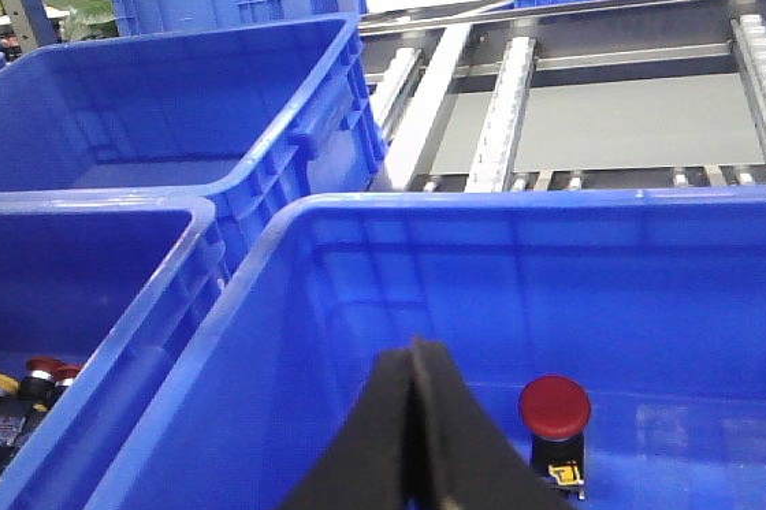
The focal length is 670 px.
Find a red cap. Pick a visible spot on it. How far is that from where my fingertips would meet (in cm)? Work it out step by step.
Where the fingertips would meet: at (412, 396), depth ≈ 11.7 cm
Red cap: at (554, 402), depth ≈ 35.8 cm
Ahead = object depth - fingertip depth = 35.8 - 11.7 = 24.1 cm
Right of the fingertips ≈ 7.7 cm
Down from the fingertips ≈ 6.8 cm
Total distance = √(ahead² + right² + down²) = √(24.1² + 7.7² + 6.8²) = 26.2 cm
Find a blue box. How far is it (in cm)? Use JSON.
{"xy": [249, 119], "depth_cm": 76.5}
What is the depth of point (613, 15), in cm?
89.4
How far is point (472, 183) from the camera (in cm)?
66.5
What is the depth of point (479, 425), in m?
0.087
